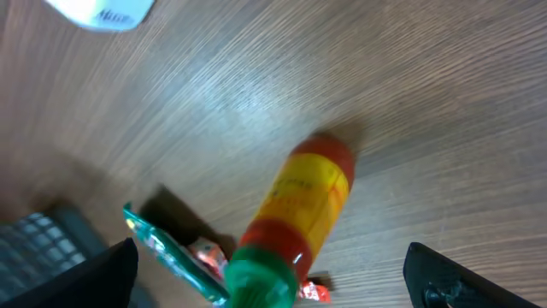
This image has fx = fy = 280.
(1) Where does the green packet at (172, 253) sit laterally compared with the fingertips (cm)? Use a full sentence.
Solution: Laterally, the green packet at (172, 253) lies away from the gripper tips by 13.3 centimeters to the left.
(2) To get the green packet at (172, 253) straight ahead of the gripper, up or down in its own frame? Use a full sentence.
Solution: In the gripper frame, the vertical direction toward the green packet at (172, 253) is down.
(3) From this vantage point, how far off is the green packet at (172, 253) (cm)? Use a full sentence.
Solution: The estimated depth of the green packet at (172, 253) from the camera is 36.9 centimeters.
